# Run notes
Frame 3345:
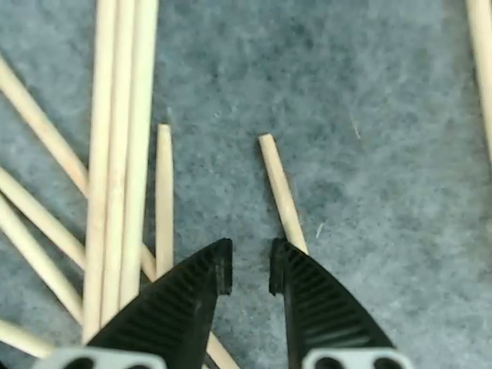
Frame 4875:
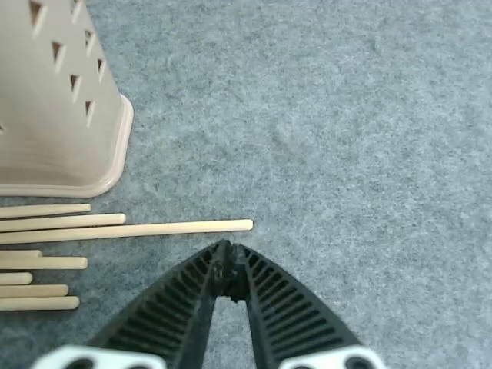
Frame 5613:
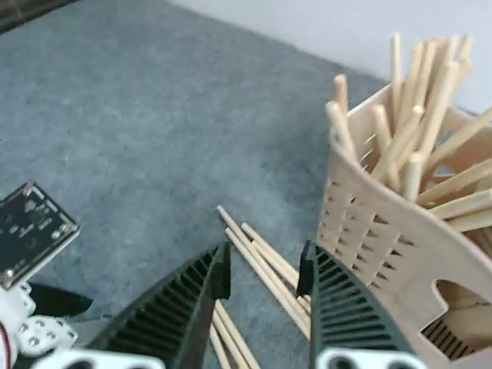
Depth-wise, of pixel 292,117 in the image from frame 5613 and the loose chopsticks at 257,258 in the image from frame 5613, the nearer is the loose chopsticks at 257,258 in the image from frame 5613.
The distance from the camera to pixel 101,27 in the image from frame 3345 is 9.9 centimeters.
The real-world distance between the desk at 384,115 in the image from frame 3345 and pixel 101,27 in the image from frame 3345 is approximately 8.8 centimeters.
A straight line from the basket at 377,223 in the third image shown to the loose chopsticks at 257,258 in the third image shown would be 14.0 centimeters long.
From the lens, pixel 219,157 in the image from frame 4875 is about 20.1 centimeters away.
